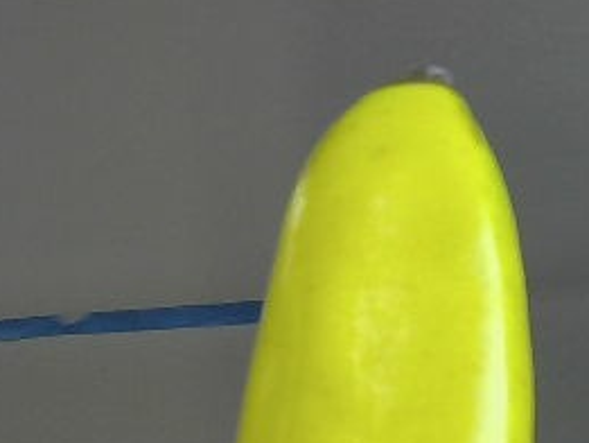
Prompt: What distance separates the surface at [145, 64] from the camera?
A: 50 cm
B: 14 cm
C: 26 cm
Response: A

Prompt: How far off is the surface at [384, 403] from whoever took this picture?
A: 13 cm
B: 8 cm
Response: A

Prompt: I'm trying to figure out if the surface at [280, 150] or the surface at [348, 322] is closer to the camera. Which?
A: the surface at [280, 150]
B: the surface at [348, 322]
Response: B

